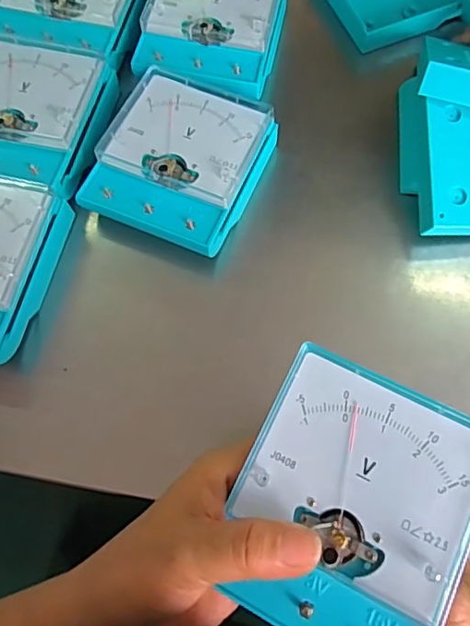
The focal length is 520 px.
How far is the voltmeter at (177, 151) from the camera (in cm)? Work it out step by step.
Edge pixels: (210, 88), (147, 233)
Real size ≈ 11.3 cm
Size in the image = √((210 − 147)² + (233 − 88)²) = 158 px
Depth = focal length × real size ÷ size in the image = 520 × 11.3 ÷ 158 = 37.2 cm
